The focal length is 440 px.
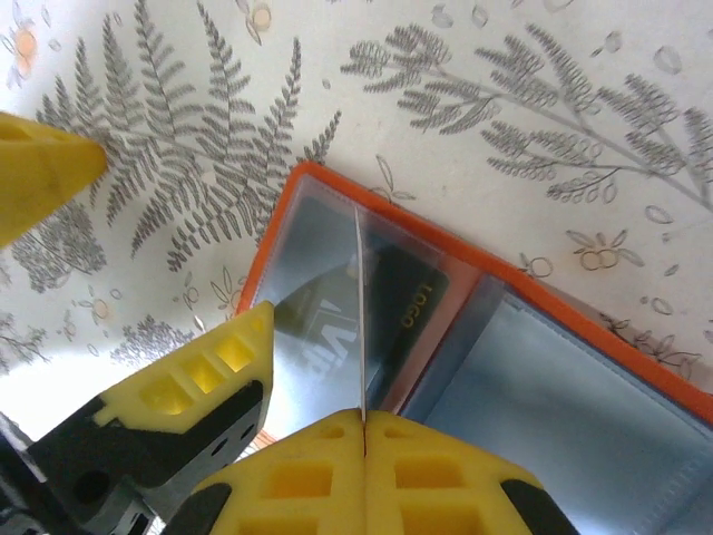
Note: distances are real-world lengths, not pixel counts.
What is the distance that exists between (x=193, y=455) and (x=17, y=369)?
20.2cm

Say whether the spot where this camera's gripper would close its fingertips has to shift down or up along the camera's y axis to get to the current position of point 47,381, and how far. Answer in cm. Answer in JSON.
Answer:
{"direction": "down", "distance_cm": 2.4}

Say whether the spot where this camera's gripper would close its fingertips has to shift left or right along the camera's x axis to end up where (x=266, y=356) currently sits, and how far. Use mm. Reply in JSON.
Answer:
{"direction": "left", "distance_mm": 28}

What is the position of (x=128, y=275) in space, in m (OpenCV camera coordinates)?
(-0.101, 0.004, 0.188)

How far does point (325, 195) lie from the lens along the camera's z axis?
14.0 cm

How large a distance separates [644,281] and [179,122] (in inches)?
6.42

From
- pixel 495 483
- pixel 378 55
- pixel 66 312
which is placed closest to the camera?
pixel 495 483

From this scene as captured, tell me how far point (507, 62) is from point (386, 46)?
1.43 inches

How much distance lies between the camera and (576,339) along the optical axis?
4.53 inches

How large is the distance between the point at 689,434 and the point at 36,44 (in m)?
0.276

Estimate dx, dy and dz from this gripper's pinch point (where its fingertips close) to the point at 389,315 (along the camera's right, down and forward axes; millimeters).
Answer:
(8, -20, 43)

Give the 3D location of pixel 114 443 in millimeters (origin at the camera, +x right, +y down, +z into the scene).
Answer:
(-52, 37, 91)

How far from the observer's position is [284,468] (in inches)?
2.76

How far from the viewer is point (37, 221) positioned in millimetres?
170

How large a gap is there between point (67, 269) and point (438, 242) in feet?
0.586

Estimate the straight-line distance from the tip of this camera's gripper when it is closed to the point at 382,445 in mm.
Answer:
20

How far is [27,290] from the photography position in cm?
21.9

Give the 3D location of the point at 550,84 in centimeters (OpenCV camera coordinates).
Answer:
(5.1, -4.8, 11.4)

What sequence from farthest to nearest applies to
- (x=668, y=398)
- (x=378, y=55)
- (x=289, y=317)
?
1. (x=289, y=317)
2. (x=378, y=55)
3. (x=668, y=398)

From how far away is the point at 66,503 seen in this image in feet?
0.275

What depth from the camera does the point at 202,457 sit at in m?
0.101

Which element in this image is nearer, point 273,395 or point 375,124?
point 375,124

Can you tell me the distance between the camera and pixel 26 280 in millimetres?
218

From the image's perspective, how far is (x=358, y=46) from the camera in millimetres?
133

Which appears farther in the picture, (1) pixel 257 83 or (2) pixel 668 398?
(1) pixel 257 83

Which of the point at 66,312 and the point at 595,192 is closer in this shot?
the point at 595,192
